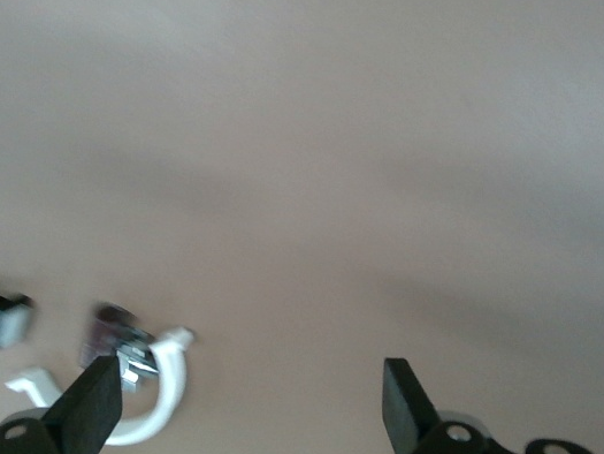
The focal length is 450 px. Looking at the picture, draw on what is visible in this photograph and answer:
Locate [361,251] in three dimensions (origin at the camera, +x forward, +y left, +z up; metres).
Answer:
(0.372, -0.049, -0.020)

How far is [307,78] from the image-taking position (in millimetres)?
339

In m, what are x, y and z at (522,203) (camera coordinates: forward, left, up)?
(0.346, -0.168, 0.018)

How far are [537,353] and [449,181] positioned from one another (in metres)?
0.163

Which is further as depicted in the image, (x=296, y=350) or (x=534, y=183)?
(x=296, y=350)

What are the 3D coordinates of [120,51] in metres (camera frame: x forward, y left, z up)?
(0.350, 0.148, 0.143)

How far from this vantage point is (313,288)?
1.268 ft

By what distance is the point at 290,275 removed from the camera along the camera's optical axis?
0.386 meters

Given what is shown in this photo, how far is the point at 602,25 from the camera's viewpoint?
0.306 meters

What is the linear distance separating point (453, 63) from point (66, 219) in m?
0.354

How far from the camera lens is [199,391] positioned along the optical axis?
17.00 inches

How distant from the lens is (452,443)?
0.105 metres

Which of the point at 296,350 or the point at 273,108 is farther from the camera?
the point at 296,350

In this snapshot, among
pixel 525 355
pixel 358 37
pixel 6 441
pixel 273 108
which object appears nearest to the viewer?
pixel 6 441

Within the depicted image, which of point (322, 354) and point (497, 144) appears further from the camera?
point (322, 354)

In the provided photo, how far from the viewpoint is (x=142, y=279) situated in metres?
0.406

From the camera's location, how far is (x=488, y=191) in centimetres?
34.6

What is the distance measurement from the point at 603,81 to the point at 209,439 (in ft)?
1.491

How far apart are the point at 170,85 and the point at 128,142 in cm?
6.2

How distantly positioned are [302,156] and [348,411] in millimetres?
238

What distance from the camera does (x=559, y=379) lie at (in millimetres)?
382

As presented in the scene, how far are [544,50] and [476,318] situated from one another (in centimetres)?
20.9

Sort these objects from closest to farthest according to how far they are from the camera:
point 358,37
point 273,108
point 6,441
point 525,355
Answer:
1. point 6,441
2. point 358,37
3. point 273,108
4. point 525,355
